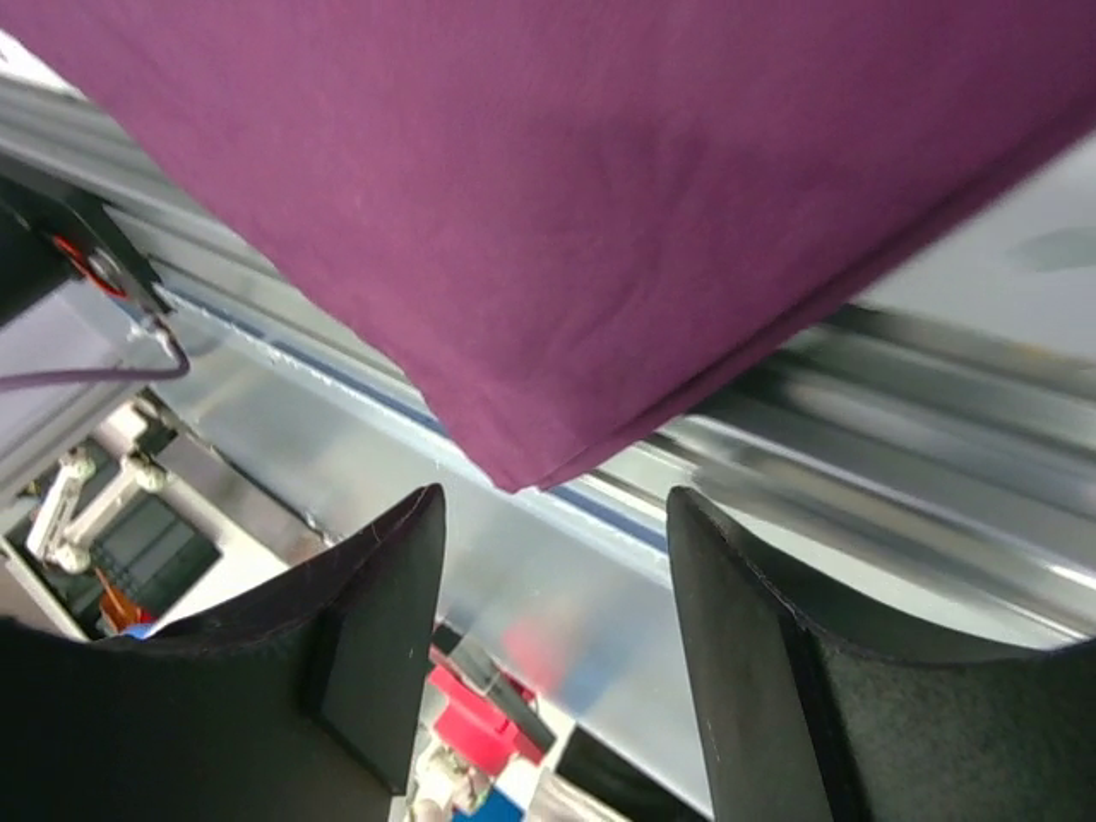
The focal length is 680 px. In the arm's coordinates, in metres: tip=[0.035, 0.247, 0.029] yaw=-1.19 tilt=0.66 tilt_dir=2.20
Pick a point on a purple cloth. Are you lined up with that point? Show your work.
Purple cloth: pixel (576, 209)
Spot straight below the gripper: (603, 444)
Error right in the picture: about -0.009 m
Error up in the picture: about 0.064 m
Picture right, in the arm's axes = (cos(yaw), sin(yaw)) = (cos(-1.19), sin(-1.19)) = (0.372, -0.928)
Picture up, in the arm's axes = (-sin(yaw), cos(yaw)) = (0.928, 0.372)
Move = error right * picture right + error up * picture up = -0.009 * (0.372, -0.928) + 0.064 * (0.928, 0.372) = (0.056, 0.032) m
New position = tip + move = (0.035, 0.247) + (0.056, 0.032) = (0.091, 0.279) m
Length of the move = sqrt(0.056^2 + 0.032^2) = 0.064 m
Lined up (within 0.02 m)? 0.064 >= 0.02, so no
